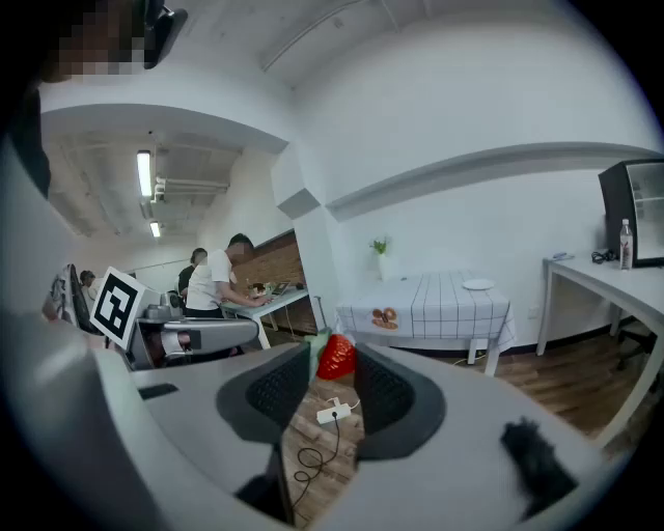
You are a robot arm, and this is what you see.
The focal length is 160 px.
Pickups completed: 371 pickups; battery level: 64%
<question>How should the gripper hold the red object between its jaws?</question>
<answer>Gently, without squeezing too hard.</answer>
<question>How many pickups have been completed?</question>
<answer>371 pickups</answer>
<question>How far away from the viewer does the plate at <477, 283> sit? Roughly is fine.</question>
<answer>60 cm.</answer>
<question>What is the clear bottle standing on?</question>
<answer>The clear bottle is standing on the white table at the right.</answer>
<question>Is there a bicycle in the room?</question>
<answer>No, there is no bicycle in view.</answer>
